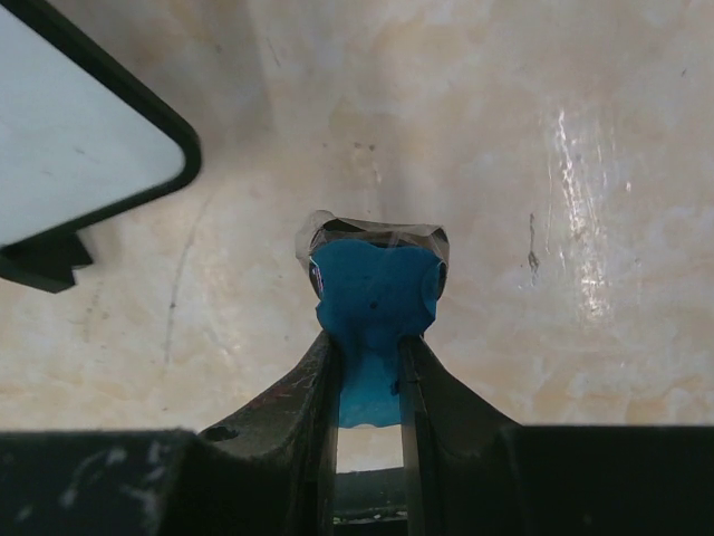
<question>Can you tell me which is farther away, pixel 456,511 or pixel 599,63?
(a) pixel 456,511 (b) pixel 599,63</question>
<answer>b</answer>
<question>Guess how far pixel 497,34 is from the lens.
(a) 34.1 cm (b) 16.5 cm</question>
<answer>b</answer>
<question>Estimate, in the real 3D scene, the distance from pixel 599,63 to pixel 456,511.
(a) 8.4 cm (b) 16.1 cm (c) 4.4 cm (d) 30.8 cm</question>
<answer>b</answer>
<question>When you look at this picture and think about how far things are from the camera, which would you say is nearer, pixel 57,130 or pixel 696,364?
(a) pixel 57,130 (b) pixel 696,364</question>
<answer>a</answer>
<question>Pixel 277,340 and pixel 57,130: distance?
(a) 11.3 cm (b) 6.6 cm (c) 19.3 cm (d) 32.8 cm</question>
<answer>a</answer>
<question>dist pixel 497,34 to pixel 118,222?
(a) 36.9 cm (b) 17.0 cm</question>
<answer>b</answer>
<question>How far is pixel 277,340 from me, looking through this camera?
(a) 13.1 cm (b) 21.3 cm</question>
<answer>b</answer>
